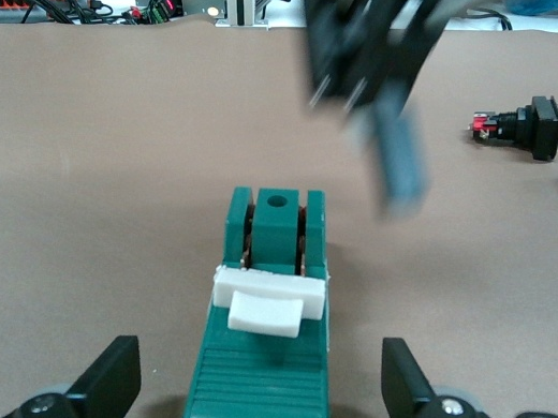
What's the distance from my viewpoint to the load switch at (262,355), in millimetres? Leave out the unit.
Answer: 136
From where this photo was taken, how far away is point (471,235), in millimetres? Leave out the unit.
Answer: 234
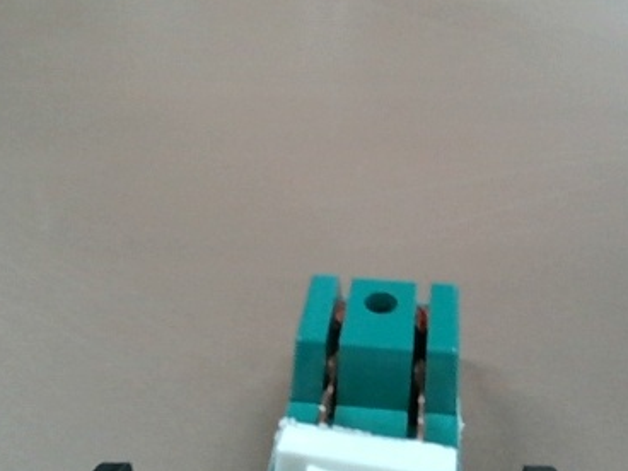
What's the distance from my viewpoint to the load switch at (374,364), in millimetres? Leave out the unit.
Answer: 159
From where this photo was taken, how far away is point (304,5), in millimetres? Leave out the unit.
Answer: 564
